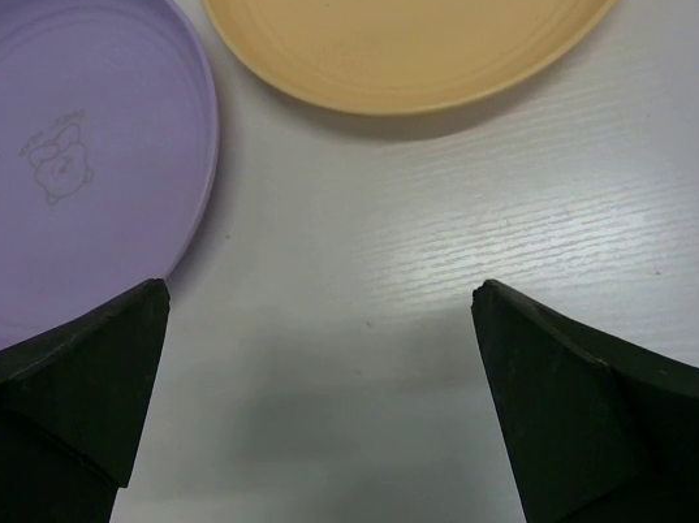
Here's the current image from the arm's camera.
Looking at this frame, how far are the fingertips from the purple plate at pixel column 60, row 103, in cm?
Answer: approx. 20.4 centimeters
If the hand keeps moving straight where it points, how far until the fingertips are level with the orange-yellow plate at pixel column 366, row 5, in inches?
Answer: approx. 5.9 inches
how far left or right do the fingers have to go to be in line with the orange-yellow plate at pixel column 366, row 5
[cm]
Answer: right by 2.2 centimeters
